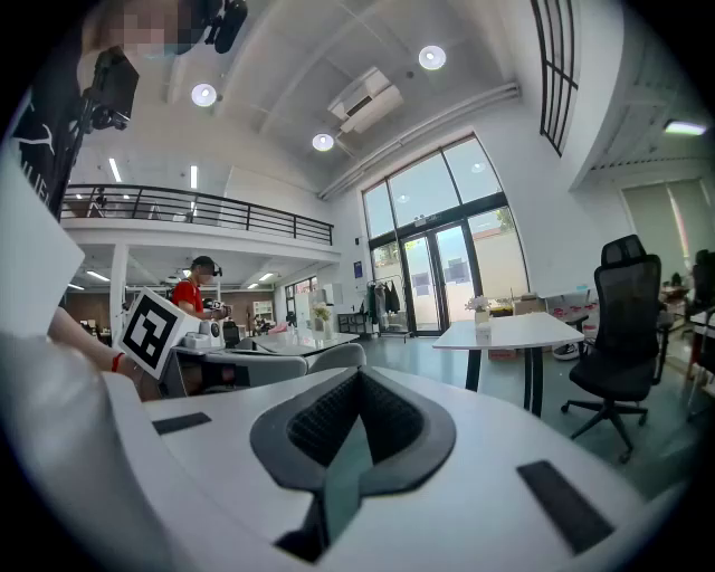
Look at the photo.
Question: How far is the spot at [461, 222] from the spot at [404, 136] (metres)? Return JSON.
Answer: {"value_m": 2.57}

Question: Is the spot at [418, 313] or is the spot at [346, 235] the farther one from the camera? Return JSON.
Answer: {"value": "spot at [346, 235]"}

Question: I want to know how far the spot at [461, 222] is from the camera. Report lengths in metres. Return JSON.
Answer: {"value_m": 3.26}

Question: What's the depth to the spot at [404, 136] (metres)? Return JSON.
Answer: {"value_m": 3.31}

Question: So how far away from us is the spot at [247, 222] in this picture (metres)? Return JSON.
Answer: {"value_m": 3.56}

Question: Could you estimate how far the spot at [441, 370] is from the camera (metres)? Return JSON.
Answer: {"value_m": 2.04}

